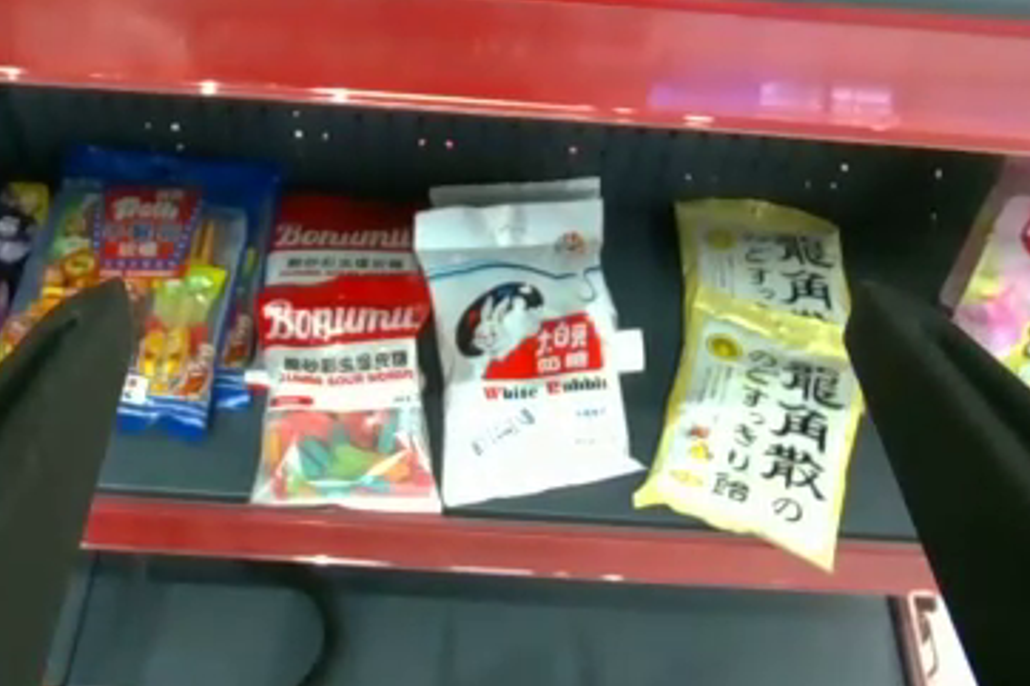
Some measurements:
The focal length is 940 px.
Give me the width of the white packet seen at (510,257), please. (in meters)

0.123m

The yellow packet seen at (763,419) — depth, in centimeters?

65.6cm

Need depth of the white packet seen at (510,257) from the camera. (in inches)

26.9in

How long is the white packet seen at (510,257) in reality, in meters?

0.211m

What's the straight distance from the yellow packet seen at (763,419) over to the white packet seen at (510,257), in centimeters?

21.1cm

